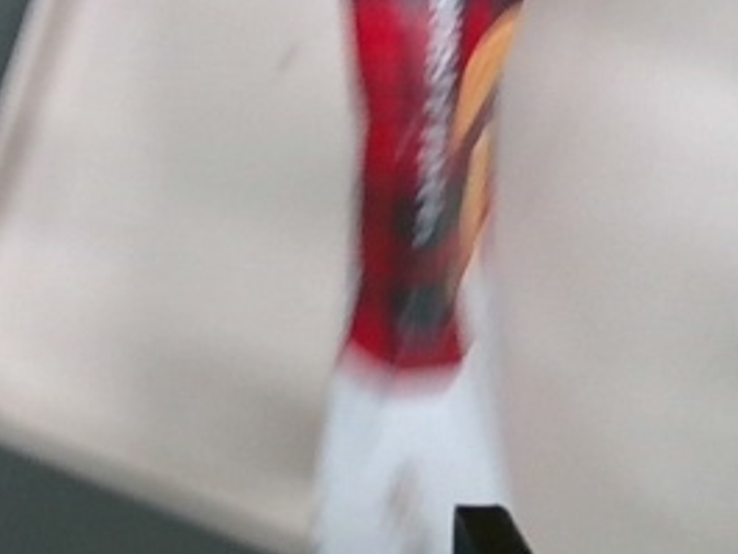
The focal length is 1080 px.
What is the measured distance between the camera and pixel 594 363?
1.079 ft

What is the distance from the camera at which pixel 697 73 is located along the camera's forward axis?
0.304 meters

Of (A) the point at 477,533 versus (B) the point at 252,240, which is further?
(B) the point at 252,240

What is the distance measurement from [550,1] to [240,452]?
160mm

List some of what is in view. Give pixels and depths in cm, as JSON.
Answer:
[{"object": "box", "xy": [446, 185], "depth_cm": 25.3}]

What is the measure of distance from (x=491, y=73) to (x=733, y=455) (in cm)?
15.4

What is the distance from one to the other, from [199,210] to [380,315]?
74mm

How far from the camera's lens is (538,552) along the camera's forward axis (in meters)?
0.347

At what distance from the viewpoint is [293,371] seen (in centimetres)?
32.7

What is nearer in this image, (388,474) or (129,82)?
(388,474)

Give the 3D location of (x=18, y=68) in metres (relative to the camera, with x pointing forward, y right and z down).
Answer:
(0.292, -0.099, -0.059)

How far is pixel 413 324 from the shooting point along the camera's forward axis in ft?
0.862

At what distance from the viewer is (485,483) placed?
0.269 metres

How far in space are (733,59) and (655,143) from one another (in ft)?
0.097

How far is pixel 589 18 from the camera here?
297 mm

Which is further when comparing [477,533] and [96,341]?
[96,341]

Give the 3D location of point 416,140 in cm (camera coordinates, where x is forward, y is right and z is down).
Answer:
(24.9, 1.0, -3.1)

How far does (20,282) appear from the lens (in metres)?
0.315
